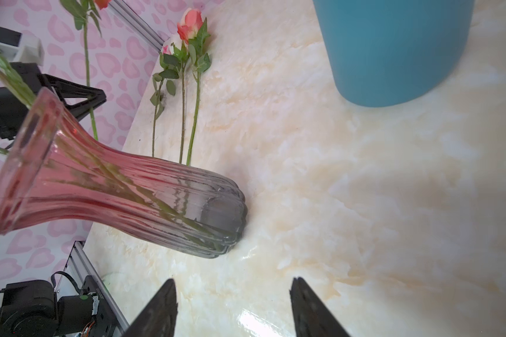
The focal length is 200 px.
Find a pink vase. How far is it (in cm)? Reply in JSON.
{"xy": [174, 204], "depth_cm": 19.4}
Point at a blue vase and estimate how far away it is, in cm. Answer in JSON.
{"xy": [395, 43], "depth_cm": 13.7}
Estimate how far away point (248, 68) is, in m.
0.354
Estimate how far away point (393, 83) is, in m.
0.165
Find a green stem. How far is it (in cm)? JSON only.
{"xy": [197, 79], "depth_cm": 45.7}
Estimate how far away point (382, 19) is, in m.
0.125
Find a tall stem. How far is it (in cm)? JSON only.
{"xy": [182, 64], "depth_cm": 50.8}
